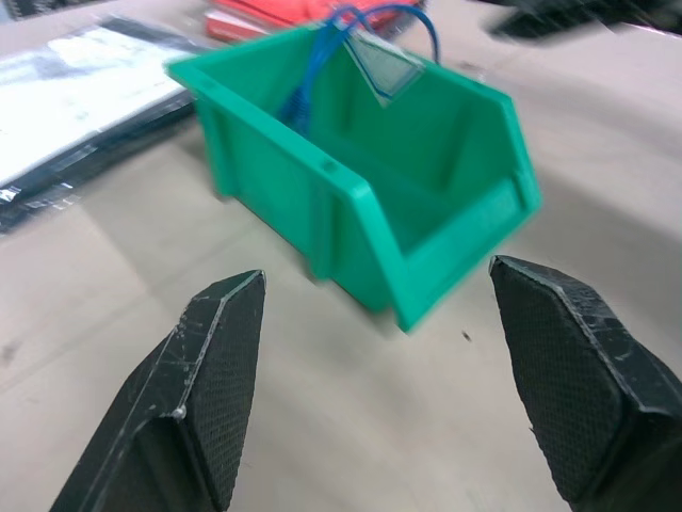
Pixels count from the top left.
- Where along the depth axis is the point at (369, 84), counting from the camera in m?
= 0.267
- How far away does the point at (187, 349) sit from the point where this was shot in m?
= 0.066
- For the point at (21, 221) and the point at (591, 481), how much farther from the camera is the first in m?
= 0.177
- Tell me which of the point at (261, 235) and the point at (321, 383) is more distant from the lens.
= point at (261, 235)
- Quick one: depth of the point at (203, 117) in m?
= 0.229
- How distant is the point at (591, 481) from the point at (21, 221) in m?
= 0.291
